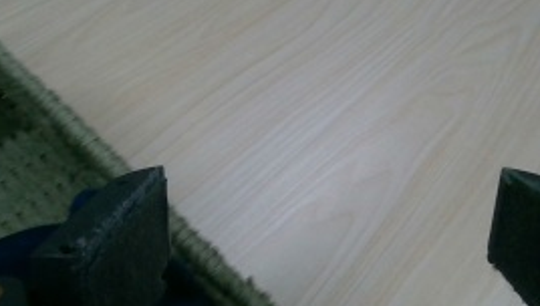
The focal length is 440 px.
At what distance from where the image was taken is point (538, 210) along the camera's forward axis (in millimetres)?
79

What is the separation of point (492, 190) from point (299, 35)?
0.19 m

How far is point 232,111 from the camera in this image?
1.026 ft

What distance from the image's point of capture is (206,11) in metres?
0.38

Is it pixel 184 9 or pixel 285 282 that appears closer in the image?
pixel 285 282

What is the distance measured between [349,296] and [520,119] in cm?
18.8

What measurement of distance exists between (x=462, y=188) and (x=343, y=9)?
7.43 inches

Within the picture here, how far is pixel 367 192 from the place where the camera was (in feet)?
0.90

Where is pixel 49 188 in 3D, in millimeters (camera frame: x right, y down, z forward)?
(-133, 21, 270)

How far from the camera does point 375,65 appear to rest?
0.34 meters

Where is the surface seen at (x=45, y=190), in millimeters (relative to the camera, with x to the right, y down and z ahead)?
(-134, 23, 268)

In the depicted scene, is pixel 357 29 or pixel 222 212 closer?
pixel 222 212

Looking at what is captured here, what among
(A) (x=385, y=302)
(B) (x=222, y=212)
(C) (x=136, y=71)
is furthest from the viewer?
(C) (x=136, y=71)

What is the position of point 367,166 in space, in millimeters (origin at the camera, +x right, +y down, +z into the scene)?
(65, 9, 286)

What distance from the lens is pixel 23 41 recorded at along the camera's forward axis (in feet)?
1.16

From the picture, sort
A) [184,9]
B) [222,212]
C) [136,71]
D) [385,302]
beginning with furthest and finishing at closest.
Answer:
[184,9]
[136,71]
[222,212]
[385,302]

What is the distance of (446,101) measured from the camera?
318 millimetres

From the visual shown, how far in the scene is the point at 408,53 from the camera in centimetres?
34.7

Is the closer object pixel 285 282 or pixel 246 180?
pixel 285 282

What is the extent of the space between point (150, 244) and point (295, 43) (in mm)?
290

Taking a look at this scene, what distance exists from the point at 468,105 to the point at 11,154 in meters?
0.31

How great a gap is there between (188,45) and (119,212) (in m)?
0.29

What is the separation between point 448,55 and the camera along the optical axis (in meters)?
0.35
